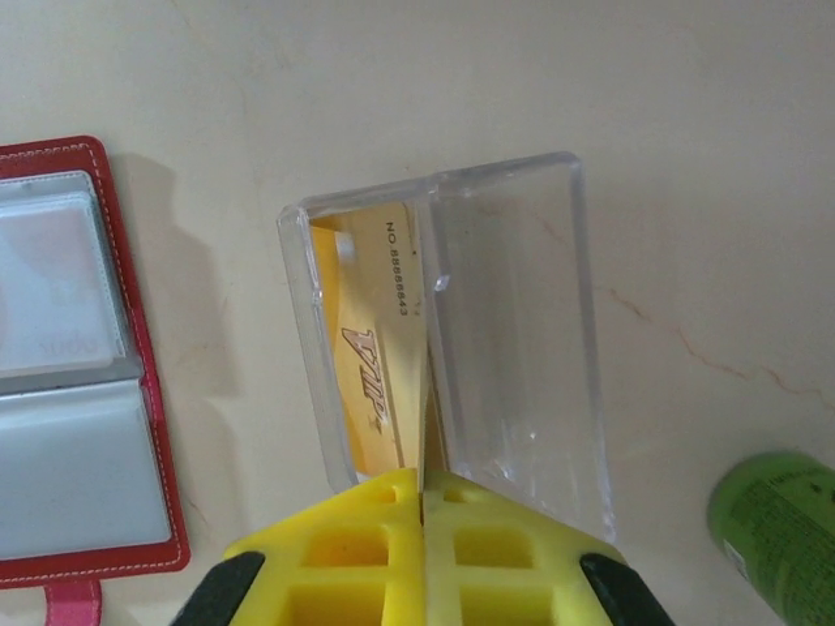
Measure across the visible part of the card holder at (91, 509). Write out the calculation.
Physical size ≈ 15.7 cm
Edge pixels: (48, 142), (95, 578)
Size in pixels = sqrt((95 - 48)^2 + (578 - 142)^2) = 439 px
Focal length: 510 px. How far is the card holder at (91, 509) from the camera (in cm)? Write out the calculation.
Depth = focal length * physical size / size in pixels = 510 * 15.7 / 439 = 18.2 cm
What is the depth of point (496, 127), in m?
0.17
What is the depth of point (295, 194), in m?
0.17
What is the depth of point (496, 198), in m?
0.17
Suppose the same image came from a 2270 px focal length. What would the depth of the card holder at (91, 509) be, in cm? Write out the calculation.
Depth = focal length * physical size / size in pixels = 2270 * 15.7 / 439 = 81.2 cm
